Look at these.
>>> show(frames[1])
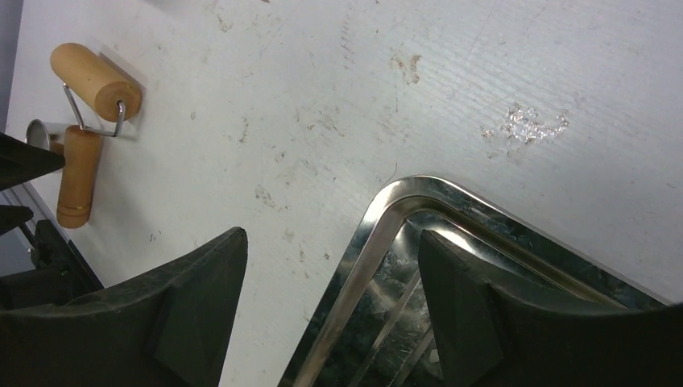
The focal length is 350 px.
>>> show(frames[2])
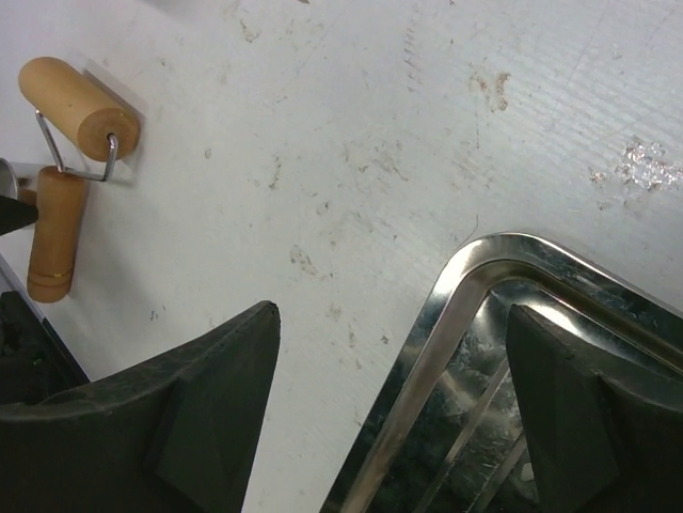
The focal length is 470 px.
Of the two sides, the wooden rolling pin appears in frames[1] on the left.
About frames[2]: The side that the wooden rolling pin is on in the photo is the left.
